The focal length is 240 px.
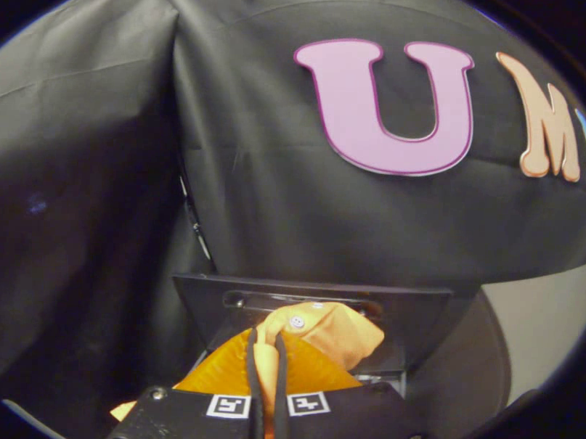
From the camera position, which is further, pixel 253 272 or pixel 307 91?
pixel 253 272

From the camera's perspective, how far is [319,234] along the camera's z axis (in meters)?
0.473

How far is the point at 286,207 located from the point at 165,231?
0.779 ft

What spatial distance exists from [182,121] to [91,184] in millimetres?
206

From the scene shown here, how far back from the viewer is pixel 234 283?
246mm

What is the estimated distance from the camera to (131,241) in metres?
0.322

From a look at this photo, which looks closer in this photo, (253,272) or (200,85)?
(200,85)

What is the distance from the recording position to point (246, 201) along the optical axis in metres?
0.449

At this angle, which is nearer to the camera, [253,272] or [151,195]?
[151,195]

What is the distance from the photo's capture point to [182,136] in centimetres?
37.4

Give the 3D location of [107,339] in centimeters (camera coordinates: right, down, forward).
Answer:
(-31.6, 23.3, 26.3)

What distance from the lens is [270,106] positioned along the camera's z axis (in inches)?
15.02

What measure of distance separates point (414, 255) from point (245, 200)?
36.0 cm

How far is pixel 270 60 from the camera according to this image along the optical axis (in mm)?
335

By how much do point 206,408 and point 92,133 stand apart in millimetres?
363

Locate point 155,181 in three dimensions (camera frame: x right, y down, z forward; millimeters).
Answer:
(-232, -78, 353)

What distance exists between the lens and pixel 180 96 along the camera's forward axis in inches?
13.21
